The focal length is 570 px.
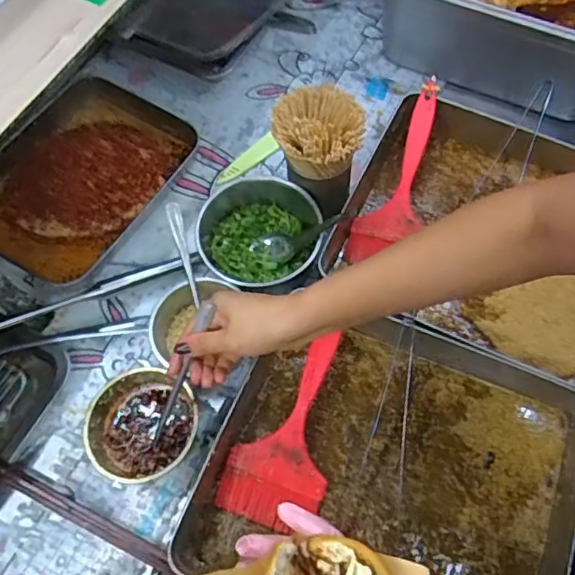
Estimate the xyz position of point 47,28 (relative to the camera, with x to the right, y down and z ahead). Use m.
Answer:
(-0.210, -0.229, 0.517)

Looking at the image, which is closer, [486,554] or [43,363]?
[486,554]

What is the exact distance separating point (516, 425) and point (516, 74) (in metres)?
0.445

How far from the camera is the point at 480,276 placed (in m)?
0.462

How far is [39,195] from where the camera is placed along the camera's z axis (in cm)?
69.1

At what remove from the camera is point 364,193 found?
667 millimetres

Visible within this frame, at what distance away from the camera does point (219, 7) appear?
2.775ft

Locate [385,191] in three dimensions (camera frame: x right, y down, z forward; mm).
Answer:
(123, -121, 705)

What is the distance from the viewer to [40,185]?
69.2 centimetres

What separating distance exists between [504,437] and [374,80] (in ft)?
1.669

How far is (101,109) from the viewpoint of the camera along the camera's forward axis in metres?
0.770

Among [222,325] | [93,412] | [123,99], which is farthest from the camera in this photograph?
[123,99]

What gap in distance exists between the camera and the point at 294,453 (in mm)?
577

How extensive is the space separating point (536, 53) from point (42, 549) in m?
0.761

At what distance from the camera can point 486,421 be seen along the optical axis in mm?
598

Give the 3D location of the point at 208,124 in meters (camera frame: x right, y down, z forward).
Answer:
(-0.106, -0.221, 0.779)

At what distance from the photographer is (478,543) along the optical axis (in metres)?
0.551

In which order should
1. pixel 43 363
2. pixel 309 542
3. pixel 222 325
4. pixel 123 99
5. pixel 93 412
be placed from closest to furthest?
pixel 309 542
pixel 222 325
pixel 93 412
pixel 43 363
pixel 123 99

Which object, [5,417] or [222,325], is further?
[5,417]

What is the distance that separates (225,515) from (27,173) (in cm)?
44.6

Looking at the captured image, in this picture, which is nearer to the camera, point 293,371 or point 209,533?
point 209,533

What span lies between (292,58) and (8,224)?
436 mm

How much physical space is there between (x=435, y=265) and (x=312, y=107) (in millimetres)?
236
